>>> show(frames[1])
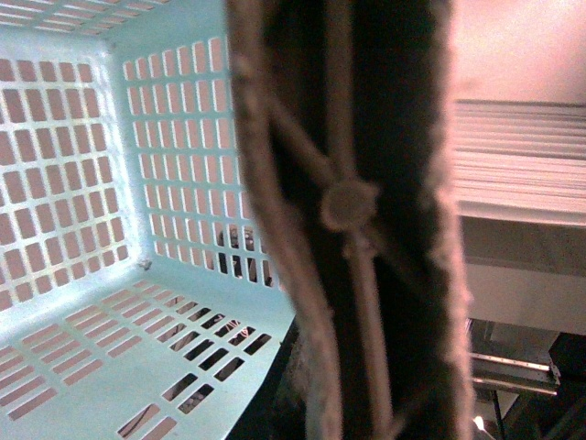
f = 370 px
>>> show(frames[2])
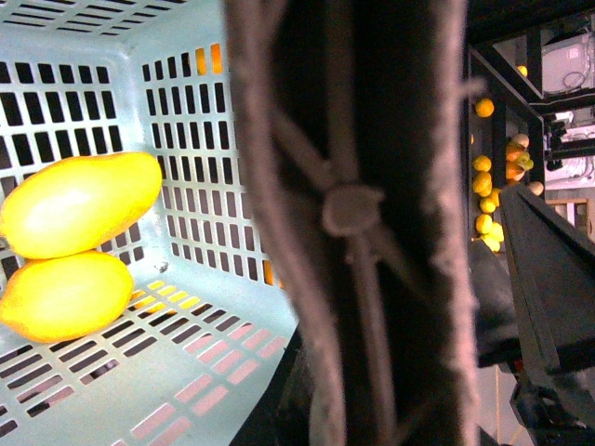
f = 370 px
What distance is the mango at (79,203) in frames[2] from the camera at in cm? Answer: Around 23.4 cm.
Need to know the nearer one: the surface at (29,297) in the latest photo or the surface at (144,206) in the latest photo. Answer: the surface at (29,297) in the latest photo
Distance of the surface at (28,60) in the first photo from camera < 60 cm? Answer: yep
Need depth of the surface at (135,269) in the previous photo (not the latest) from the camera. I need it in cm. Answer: About 33.6 cm.
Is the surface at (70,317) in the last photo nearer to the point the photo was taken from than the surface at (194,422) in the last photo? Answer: nope
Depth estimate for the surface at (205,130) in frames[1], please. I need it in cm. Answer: 27.3 cm.
